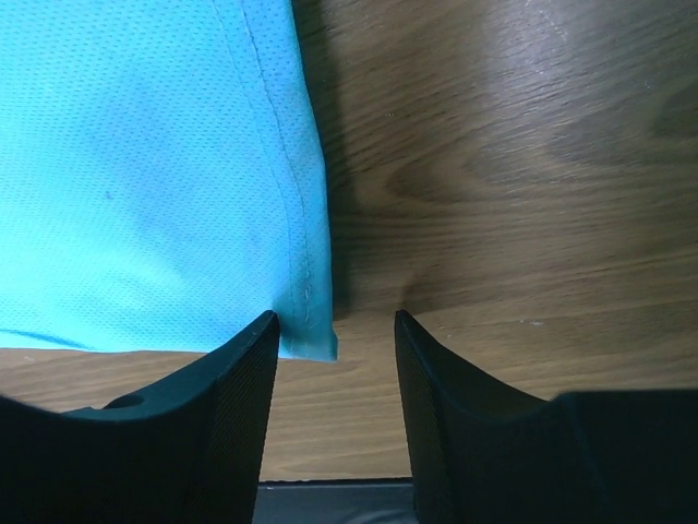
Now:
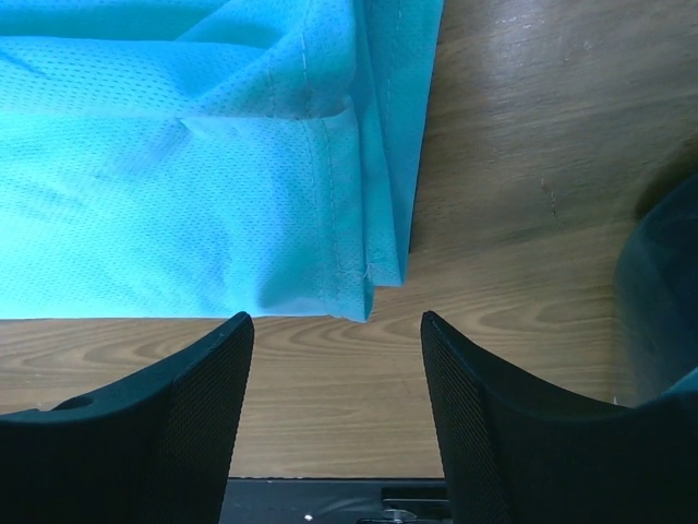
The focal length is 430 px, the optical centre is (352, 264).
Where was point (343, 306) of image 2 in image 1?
moved
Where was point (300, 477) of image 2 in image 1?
[306, 480]
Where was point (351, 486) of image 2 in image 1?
[373, 492]
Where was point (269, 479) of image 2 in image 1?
[269, 485]
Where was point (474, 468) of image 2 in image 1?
on the gripper
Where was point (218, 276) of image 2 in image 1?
moved
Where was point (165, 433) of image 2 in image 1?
on the gripper
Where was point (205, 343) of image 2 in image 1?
on the gripper
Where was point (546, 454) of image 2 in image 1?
on the gripper
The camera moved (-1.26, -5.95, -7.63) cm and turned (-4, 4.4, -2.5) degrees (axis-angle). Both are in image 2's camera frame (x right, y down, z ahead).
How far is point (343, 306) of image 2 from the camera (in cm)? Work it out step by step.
Same point in image 1: it moved, so can't triangulate
Estimated depth ~ 15.3 cm
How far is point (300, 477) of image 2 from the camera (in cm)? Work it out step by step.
Same point in image 1: (306, 480)
Lens distortion: small
With the camera's turn undone = (306, 480) rotated by (4, -4.4, 2.5) degrees = (266, 443)
Disparity in x = 266 - 300 = -34 px
Pixels from centre = 266 - 352 = -86 px
Depth = (focal length * move right - pixels from centre * move ahead) / disparity = (430 * (-1.26) - (-86) * (-7.63)) / (-34) = (-541.8 - 656.18) / (-34) = -1197.98 / (-34) = 35.2 cm
